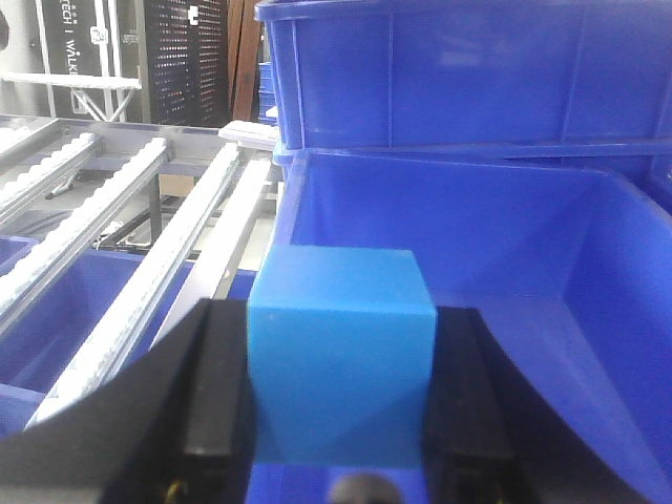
What is the depth value of pixel (585, 417)? Report lengths in metres. 0.469
Pixel (369, 296) is how far from the camera? Report lengths in metres. 0.096
Which is further into the scene, pixel (392, 280) or pixel (324, 85)? pixel (324, 85)
